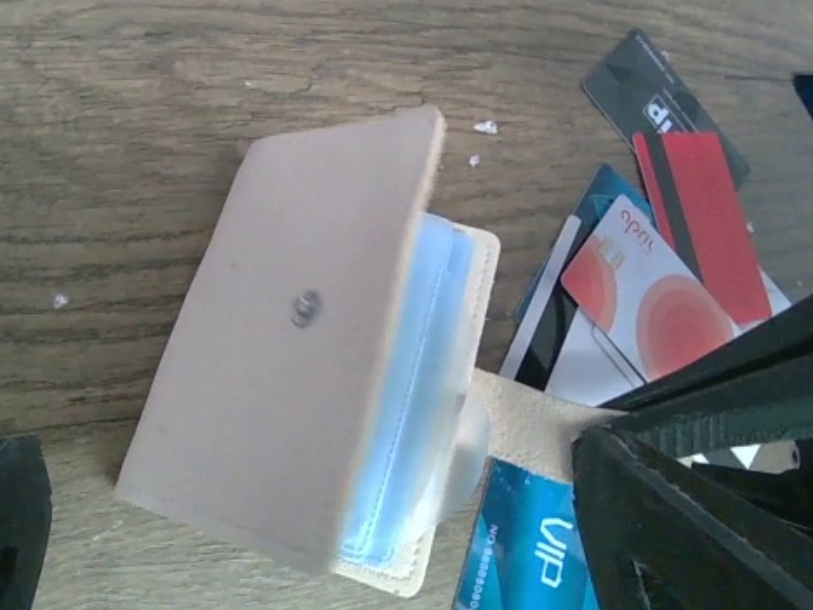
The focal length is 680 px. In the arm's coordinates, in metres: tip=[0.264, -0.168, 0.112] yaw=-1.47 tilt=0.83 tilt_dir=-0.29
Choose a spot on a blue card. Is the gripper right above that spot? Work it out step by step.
Blue card: at (523, 586)
Where the gripper would land: (202, 465)
Gap right in the picture ≈ 0.113 m
Gap up in the picture ≈ -0.040 m
Picture right, in the arm's axes = (cos(yaw), sin(yaw)) = (cos(-1.47), sin(-1.47)) = (0.101, -0.995)
Picture up, in the arm's axes = (-sin(yaw), cos(yaw)) = (0.995, 0.101)
Move = gap right × picture right + gap up × picture up = 0.113 × (0.101, -0.995) + (-0.040) × (0.995, 0.101) = (-0.028, -0.116) m
Target = tip + move = (0.264, -0.168) + (-0.028, -0.116) = (0.236, -0.284) m
Length of the move = √((-0.028)² + (-0.116)²) = 0.119 m
Lined up (within 0.02 m)? 0.119 ≥ 0.02, so no
